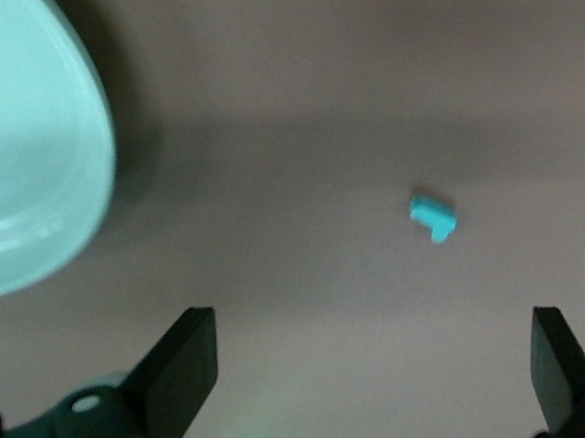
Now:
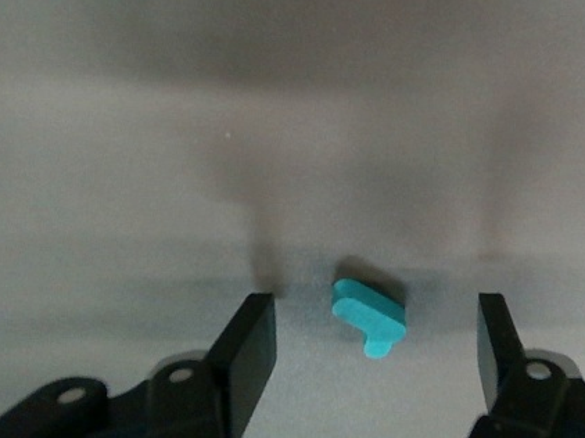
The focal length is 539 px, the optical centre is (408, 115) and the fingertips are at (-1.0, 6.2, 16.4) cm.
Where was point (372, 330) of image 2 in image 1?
[435, 225]
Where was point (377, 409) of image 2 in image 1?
[444, 273]
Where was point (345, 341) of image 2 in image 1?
[420, 233]
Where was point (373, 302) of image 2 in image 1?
[435, 209]
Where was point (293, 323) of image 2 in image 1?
[387, 224]
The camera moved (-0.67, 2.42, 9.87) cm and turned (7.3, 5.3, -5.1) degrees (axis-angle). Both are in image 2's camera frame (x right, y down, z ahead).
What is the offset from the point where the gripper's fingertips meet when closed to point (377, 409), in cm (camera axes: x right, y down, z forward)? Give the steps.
Match in image 1: (444, 273)
Lens distortion: small
Without the rotation = (444, 273) rotated by (-7.3, -5.3, 5.1) degrees = (377, 351)
Disparity in y = 351 − 409 = -58 px
Pixels from centre = 351 − 115 = 236 px
Depth = (focal length × move down − pixels from centre × move ahead) ÷ disparity = (539 × 2.42 − 236 × 9.87) ÷ (-58) = (1304.38 − 2329.32) ÷ (-58) = -1024.94 ÷ (-58) = 17.7 cm
Right of the camera = (x − centre x) × depth ÷ focal length = (377 − 408) × 17.7 ÷ 539 = -1.0 cm
Down from the camera = (y − centre y) × depth ÷ focal length = (409 − 115) × 17.7 ÷ 539 = 9.7 cm
Offset = (right, down, depth) − fingertips = (-1.0, 9.7, 17.7) − (-1.0, 6.2, 16.4) = (0.0, 3.5, 1.3) cm
Between the fingers? no
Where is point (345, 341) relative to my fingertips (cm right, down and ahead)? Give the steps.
Match in image 1: (420, 233)
Lens distortion: small
Without the rotation = (420, 233) rotated by (-7.3, -5.3, 5.1) degrees = (355, 306)
Disparity in y = 306 − 341 = -35 px
Pixels from centre = 306 − 115 = 191 px
Depth = (focal length × move down − pixels from centre × move ahead) ÷ disparity = (539 × 2.42 − 191 × 9.87) ÷ (-35) = (1304.38 − 1885.17) ÷ (-35) = -580.79 ÷ (-35) = 16.6 cm
Right of the camera = (x − centre x) × depth ÷ focal length = (345 − 408) × 16.6 ÷ 539 = -1.9 cm
Down from the camera = (y − centre y) × depth ÷ focal length = (341 − 115) × 16.6 ÷ 539 = 7.0 cm
Offset = (right, down, depth) − fingertips = (-1.9, 7.0, 16.6) − (-1.0, 6.2, 16.4) = (-0.9, 0.8, 0.2) cm
Between the fingers? yes
